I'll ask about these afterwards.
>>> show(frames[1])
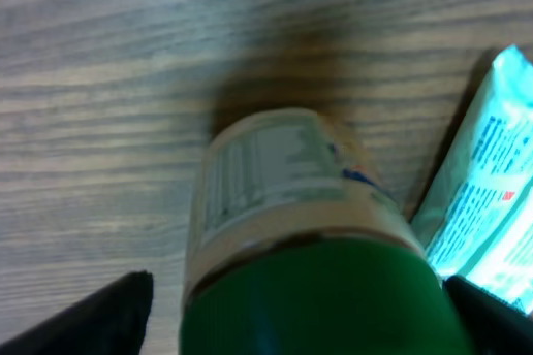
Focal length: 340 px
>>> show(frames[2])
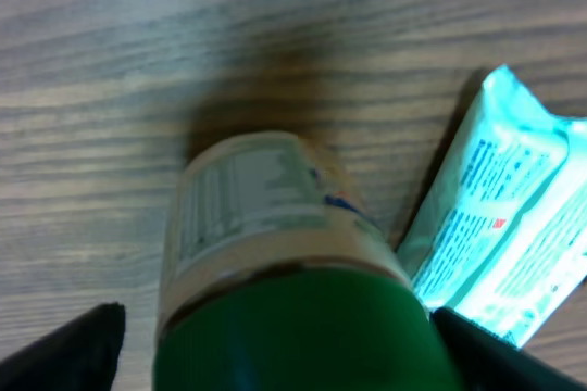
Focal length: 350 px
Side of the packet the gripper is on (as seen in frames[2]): left
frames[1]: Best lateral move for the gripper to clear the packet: left.
